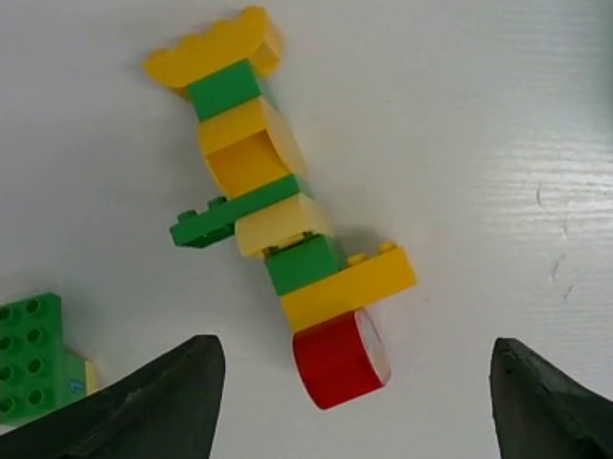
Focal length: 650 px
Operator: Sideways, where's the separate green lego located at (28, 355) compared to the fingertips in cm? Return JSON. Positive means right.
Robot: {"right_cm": -17.2}
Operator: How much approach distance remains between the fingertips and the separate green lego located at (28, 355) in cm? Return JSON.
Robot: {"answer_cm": 9.4}
